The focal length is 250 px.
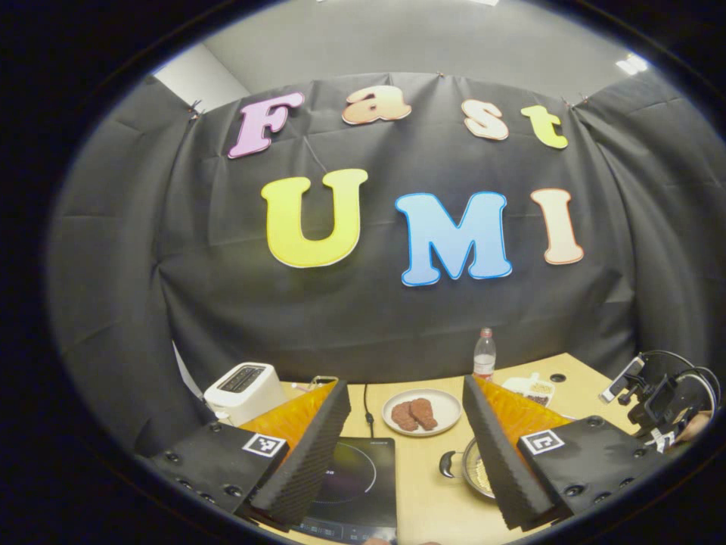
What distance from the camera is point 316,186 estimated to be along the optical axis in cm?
73.2

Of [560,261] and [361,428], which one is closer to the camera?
[361,428]

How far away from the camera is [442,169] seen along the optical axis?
0.681 metres

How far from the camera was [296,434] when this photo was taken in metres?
0.081

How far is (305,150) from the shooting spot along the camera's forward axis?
0.720 metres

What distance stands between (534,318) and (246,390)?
91.1 centimetres

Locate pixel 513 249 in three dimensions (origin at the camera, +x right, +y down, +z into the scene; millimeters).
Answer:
(474, -86, 656)

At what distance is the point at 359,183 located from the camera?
0.702 m

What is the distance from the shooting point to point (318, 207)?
0.740 m

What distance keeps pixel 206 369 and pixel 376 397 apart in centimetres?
77.1

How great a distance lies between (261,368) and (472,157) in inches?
39.33

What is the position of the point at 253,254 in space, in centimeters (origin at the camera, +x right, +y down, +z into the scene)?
(-36.6, -6.6, 74.6)

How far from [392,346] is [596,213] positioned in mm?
996

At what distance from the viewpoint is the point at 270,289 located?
755 millimetres

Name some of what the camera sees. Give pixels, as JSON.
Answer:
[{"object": "table", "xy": [431, 492]}]

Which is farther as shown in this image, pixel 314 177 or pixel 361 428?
pixel 314 177

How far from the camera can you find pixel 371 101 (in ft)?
2.310
